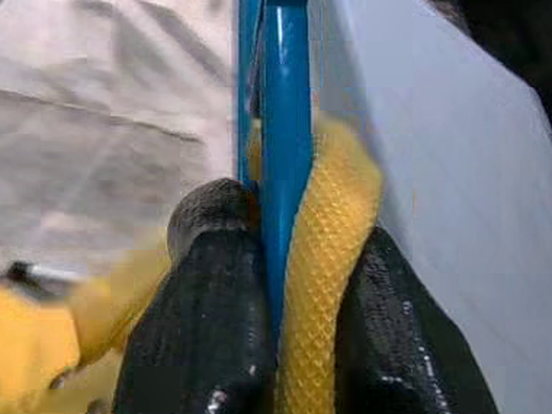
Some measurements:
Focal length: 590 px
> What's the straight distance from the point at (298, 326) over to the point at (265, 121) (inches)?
1.1 in
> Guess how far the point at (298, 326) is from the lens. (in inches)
2.5 in
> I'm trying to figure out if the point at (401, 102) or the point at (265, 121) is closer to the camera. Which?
the point at (265, 121)
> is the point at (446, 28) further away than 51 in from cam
no
